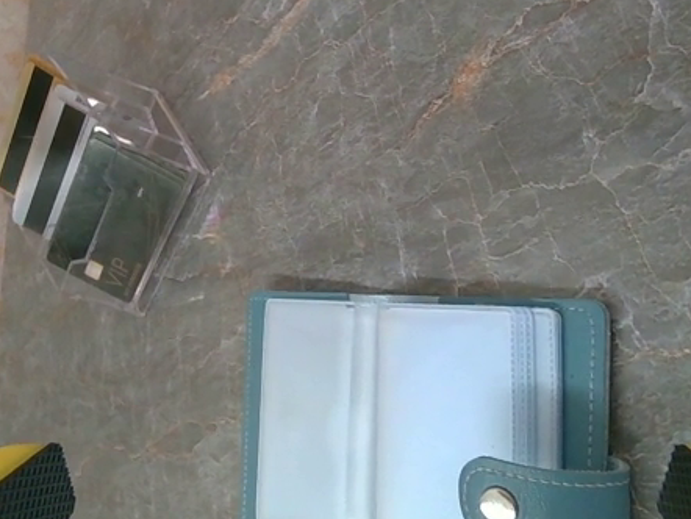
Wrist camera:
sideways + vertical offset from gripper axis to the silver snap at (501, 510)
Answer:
3.4 cm right, then 5.3 cm down.
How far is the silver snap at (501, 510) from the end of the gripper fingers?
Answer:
7.4 cm.
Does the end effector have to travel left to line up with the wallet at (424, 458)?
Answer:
Nope.
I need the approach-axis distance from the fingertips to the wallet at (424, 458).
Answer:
7.8 cm.
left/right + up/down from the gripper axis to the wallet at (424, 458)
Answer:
1.9 cm right, then 7.6 cm down.
